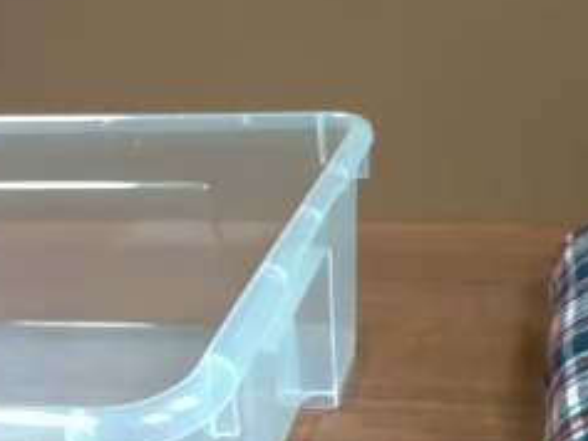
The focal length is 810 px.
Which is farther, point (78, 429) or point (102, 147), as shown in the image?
point (102, 147)

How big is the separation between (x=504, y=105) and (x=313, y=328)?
10.66 inches

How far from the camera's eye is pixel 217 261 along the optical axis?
0.50 metres

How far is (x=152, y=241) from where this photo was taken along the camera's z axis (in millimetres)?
508

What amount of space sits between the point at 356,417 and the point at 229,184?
15.3 cm

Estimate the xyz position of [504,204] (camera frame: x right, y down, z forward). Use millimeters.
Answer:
(165, -13, 614)

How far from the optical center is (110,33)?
2.099ft

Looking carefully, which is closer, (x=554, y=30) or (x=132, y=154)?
(x=132, y=154)

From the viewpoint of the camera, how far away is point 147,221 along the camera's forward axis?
1.653 feet

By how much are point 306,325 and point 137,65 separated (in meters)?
0.33

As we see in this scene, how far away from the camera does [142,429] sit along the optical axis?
241 mm

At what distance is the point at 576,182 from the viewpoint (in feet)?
1.94

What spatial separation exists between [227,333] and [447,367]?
0.21 m

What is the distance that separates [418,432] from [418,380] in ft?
0.15

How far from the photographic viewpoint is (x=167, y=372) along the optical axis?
48.6 centimetres

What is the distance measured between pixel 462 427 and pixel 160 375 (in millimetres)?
181

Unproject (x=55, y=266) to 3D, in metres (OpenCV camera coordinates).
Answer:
(-0.140, 0.029, 0.532)

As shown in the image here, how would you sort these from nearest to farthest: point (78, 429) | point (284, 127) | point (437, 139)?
point (78, 429) → point (284, 127) → point (437, 139)

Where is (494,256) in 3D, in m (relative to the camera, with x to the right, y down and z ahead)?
(0.144, 0.026, 0.563)

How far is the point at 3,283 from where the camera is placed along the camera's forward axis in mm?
547

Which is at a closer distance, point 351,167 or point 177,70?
point 351,167

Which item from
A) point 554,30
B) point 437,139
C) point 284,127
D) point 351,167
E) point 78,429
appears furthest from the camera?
point 437,139

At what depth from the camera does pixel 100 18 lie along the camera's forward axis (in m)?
0.64
